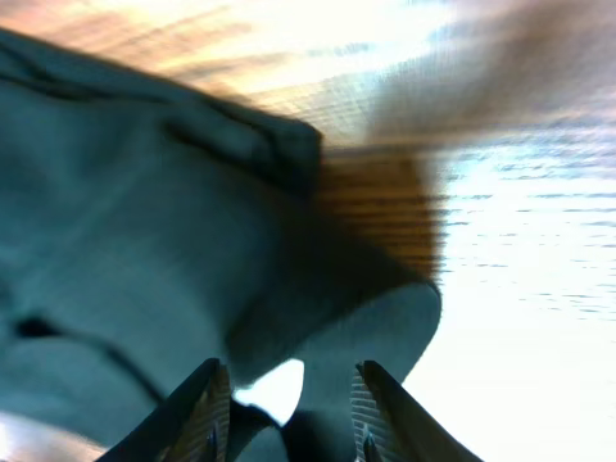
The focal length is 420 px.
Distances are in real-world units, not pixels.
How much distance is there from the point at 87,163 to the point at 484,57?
13.5 centimetres

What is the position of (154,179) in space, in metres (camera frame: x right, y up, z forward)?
(-0.054, 0.018, 0.145)

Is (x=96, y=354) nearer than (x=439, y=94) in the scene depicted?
No

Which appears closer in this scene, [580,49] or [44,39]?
[580,49]

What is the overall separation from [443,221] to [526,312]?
41 mm

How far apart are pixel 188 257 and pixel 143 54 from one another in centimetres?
7.1

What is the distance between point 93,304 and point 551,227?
0.585 ft

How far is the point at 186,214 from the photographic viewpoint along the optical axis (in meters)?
0.144

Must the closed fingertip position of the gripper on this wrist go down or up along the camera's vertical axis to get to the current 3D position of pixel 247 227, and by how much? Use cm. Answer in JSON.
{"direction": "up", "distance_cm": 3.6}

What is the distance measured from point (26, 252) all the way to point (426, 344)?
175 mm

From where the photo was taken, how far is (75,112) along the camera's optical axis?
143 mm

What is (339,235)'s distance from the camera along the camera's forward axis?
0.451 ft

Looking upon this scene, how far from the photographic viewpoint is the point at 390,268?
0.447 feet

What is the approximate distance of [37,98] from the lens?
14.7 centimetres

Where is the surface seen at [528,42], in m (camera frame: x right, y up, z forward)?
(0.052, 0.044, 0.100)

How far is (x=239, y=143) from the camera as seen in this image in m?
0.135

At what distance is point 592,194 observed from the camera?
112mm

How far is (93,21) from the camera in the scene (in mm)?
135

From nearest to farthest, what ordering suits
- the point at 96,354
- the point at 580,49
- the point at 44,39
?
1. the point at 580,49
2. the point at 44,39
3. the point at 96,354

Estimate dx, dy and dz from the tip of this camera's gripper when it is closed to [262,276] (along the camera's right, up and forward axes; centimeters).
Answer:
(-1.1, 1.9, 4.7)

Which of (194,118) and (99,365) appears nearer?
(194,118)

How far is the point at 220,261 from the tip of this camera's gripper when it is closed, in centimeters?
6.2

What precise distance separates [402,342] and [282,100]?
0.092m

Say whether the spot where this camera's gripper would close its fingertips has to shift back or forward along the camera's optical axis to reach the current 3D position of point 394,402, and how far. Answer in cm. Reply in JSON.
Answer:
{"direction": "back", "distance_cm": 2.4}

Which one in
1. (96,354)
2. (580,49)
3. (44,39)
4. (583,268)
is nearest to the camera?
(580,49)

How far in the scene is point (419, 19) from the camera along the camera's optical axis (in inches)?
4.13

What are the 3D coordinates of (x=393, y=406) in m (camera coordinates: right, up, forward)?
(0.014, -0.029, 0.070)
